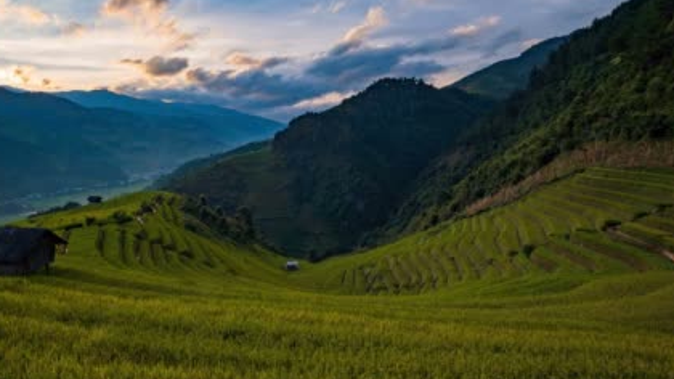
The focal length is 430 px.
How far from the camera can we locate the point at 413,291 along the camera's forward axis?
61692 millimetres

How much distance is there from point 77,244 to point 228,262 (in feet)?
88.7

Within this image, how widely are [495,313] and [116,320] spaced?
20.6 metres

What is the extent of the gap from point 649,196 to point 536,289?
27538 mm

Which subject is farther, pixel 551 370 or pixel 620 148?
pixel 620 148

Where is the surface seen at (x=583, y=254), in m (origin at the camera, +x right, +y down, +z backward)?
(24.50, 6.33, -45.04)

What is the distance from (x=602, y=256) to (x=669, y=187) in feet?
61.0

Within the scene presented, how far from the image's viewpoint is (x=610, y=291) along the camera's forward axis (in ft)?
106

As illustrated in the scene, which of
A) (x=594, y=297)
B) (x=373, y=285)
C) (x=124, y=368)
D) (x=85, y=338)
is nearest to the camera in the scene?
(x=124, y=368)

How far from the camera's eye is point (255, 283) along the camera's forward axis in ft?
189

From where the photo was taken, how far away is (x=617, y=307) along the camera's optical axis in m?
26.9

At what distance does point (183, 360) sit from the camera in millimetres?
9634

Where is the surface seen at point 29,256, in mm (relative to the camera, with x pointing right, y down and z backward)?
(-26054, 5580, -35289)

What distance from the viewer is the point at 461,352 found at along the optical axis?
11.6m

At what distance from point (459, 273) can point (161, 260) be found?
133ft

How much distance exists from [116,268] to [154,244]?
2773 centimetres

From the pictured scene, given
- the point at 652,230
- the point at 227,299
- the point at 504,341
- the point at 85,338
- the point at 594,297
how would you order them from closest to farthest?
1. the point at 85,338
2. the point at 504,341
3. the point at 227,299
4. the point at 594,297
5. the point at 652,230

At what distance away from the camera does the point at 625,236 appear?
1827 inches

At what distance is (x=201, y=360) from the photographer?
31.6 ft

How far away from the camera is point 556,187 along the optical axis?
7713 cm

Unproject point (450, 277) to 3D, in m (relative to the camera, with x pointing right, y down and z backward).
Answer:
(14.54, 11.19, -57.77)

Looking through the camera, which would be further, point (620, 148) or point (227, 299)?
point (620, 148)

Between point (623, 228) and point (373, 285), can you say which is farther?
point (373, 285)
